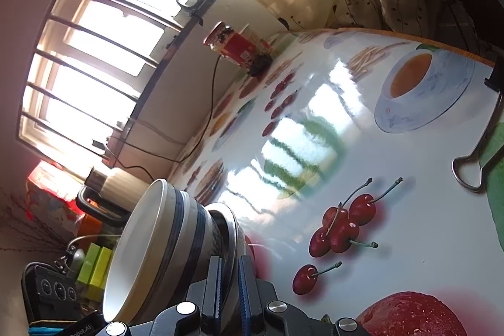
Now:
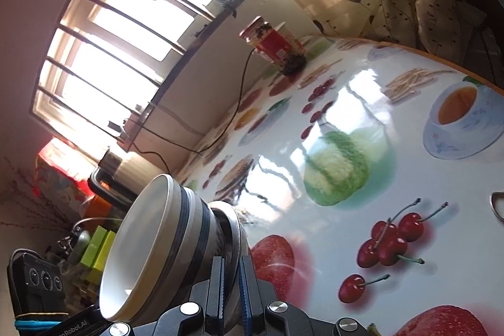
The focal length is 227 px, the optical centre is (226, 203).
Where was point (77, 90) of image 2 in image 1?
[60, 112]
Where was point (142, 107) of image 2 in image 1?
[122, 123]
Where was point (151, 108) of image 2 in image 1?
[131, 123]
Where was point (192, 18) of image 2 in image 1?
[162, 31]
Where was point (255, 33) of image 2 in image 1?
[218, 38]
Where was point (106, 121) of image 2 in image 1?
[90, 140]
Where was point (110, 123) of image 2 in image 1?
[94, 142]
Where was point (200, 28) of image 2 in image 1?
[170, 40]
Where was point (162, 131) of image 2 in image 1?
[144, 144]
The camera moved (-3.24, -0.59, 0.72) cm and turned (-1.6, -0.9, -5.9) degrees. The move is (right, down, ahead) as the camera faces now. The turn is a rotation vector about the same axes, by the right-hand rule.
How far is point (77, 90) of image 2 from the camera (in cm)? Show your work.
In image 1: (60, 112)
Lens distortion: too large to triangulate
Depth by eye ≈ 67.2 cm
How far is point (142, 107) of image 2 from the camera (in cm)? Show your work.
In image 1: (122, 123)
Lens distortion: too large to triangulate
Depth by eye ≈ 70.8 cm
